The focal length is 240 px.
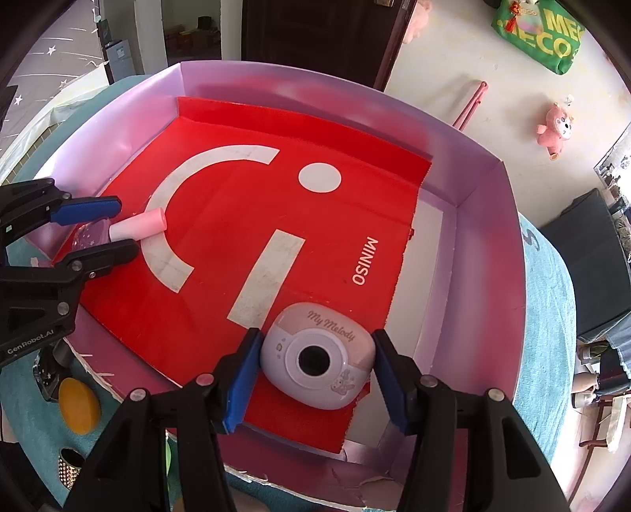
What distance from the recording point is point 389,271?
0.15 meters

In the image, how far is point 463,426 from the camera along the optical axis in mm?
61

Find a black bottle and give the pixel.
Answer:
[47,374]

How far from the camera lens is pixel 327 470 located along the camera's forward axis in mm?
100

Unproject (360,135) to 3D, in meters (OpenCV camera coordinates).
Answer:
(0.035, -0.107, 0.164)

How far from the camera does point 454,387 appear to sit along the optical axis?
0.325 feet

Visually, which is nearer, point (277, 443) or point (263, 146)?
point (277, 443)

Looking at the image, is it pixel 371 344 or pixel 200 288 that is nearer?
pixel 371 344

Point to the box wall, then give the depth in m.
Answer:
(489, 276), 0.113 m

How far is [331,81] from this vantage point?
0.14m

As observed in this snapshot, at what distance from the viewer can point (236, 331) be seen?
0.12 meters

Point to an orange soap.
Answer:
[79, 406]

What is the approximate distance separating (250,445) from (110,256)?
0.13 m

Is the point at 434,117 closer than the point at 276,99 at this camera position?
Yes

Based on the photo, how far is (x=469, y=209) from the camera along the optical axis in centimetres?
16.4

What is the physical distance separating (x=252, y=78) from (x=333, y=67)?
76.2 centimetres

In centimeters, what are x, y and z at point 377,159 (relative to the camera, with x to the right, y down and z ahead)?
(4.9, -9.2, 17.5)

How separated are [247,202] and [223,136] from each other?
8.7cm

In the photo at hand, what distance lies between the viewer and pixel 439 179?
173 millimetres

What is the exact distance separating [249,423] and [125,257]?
4.87 inches
